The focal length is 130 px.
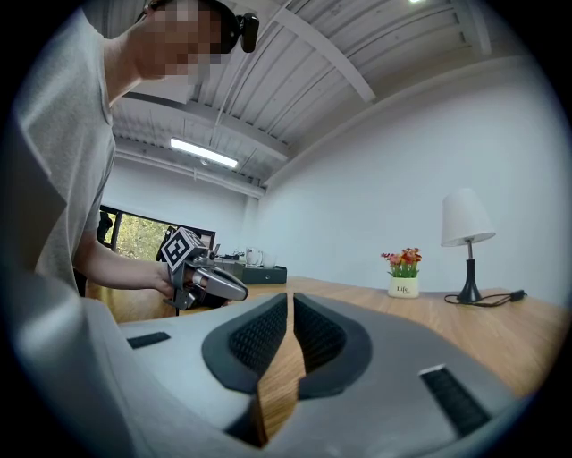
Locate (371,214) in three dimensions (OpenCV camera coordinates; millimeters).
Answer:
(759, -115, 1069)

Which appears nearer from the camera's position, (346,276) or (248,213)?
(346,276)

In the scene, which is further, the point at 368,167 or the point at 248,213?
the point at 248,213

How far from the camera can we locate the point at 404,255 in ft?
1.280

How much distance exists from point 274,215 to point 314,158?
1.179m

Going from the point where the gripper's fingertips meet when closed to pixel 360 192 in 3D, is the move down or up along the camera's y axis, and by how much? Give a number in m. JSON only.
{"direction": "up", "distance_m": 0.385}

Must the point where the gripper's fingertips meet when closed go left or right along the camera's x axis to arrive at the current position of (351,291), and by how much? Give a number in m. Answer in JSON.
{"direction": "right", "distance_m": 0.290}

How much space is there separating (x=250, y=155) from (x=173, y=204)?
229.0 cm

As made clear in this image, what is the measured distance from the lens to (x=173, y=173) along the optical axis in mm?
2776

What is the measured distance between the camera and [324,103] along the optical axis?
55.14 inches

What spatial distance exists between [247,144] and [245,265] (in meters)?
2.574

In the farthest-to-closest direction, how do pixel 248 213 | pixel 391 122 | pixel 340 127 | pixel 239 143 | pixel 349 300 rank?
pixel 248 213 > pixel 239 143 > pixel 340 127 > pixel 391 122 > pixel 349 300

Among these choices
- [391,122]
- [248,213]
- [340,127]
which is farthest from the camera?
[248,213]

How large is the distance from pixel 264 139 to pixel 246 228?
215.1 cm

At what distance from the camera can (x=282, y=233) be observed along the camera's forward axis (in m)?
2.150

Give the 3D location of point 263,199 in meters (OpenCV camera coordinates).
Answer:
(-0.496, -0.624, 3.019)

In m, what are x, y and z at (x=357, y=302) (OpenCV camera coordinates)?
(0.210, 0.218, 0.333)

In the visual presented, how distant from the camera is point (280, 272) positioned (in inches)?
25.57

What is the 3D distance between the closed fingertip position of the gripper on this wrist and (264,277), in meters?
0.524

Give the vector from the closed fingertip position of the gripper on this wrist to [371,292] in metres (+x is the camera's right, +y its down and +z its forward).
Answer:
(0.369, 0.218, 0.372)

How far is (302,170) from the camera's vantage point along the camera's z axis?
202.4cm

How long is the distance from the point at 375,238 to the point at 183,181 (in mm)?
4093

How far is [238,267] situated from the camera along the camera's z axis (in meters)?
0.591

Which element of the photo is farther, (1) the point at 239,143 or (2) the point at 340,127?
(1) the point at 239,143

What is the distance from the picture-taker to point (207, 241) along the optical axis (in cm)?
334.9

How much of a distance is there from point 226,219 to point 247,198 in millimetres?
815

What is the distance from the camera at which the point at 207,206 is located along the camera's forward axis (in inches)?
128.46
